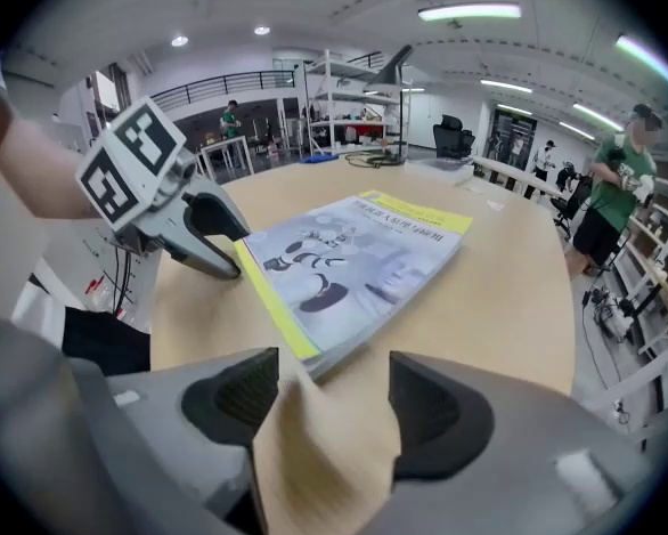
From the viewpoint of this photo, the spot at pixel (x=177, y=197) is 13.7 cm away.
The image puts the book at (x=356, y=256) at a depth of 18.5 cm.
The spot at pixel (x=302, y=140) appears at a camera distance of 474.7 cm.
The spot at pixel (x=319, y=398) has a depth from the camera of 10.1 cm.
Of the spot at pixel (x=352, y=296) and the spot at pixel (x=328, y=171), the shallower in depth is the spot at pixel (x=352, y=296).
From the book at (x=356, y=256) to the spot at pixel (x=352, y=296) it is 5.5 cm.
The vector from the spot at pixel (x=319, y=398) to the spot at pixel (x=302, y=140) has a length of 629.5 cm.
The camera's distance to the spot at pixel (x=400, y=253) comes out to 18.3 cm.
